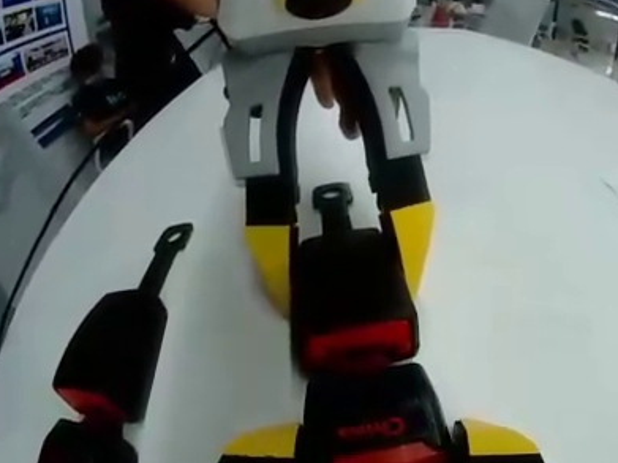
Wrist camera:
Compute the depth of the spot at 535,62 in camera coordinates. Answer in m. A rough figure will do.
about 0.67m
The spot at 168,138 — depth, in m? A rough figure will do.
about 0.48m
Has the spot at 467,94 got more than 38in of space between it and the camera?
no
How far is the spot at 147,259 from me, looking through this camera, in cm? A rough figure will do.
about 23cm
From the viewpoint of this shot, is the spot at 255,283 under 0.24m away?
yes
